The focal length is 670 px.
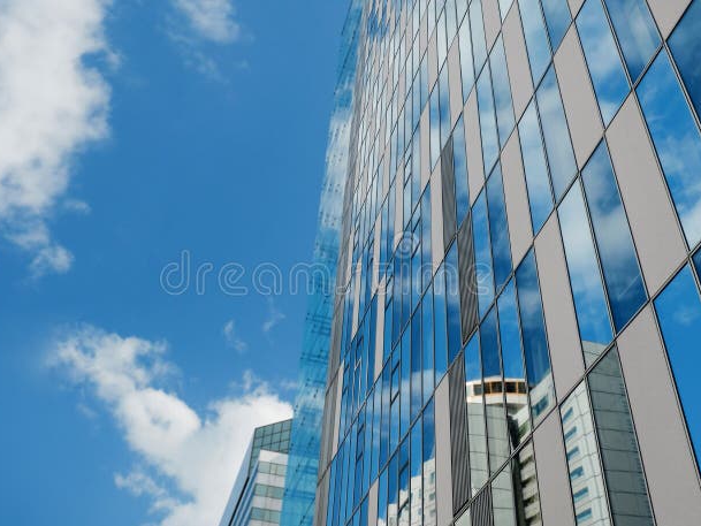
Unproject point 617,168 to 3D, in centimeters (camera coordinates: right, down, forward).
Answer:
(471, -166, 1202)

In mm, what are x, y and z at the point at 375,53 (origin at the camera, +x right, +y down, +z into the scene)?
(1700, -14014, 45181)

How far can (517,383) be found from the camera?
47.5ft

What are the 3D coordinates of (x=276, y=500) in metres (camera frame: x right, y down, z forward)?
(-8.72, 28.11, 79.75)

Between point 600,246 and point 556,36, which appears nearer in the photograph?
point 600,246

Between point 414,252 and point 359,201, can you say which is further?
point 359,201

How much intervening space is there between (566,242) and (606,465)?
463 centimetres

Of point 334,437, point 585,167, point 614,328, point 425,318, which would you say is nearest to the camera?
point 614,328

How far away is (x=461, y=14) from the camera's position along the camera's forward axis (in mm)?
24858

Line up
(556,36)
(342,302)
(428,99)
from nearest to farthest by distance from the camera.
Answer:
(556,36)
(428,99)
(342,302)

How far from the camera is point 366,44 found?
50.7 meters

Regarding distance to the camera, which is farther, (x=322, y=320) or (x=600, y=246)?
(x=322, y=320)

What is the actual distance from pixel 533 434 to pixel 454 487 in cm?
432

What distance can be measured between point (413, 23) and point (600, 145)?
2343 centimetres

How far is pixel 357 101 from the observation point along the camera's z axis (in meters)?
49.6

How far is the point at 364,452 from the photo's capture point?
26302 millimetres

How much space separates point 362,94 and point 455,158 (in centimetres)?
2737

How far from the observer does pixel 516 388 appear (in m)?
14.5

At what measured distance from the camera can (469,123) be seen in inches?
831

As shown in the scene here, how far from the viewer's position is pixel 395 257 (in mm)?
28007

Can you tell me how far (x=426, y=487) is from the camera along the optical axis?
61.7 ft

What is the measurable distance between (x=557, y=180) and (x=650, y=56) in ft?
10.7

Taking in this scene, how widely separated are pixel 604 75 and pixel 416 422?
11882 mm
